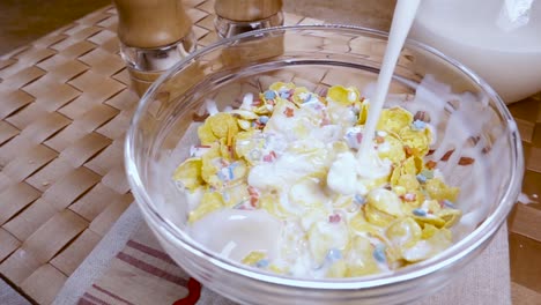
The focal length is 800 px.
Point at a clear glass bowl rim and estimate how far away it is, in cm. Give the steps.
Location: (353, 281)
Endpoints: (127, 163), (516, 198)
Span in the image = √((516 − 127)² + (198 − 163)²) = 391 px
Physical span ≈ 18.5 cm
Distance from the camera = focal length × physical span ÷ span in the image = 800 × 18.5 ÷ 391 = 37.9 cm
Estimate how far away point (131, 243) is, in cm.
46.3
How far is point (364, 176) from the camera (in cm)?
44.5
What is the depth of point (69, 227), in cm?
47.9
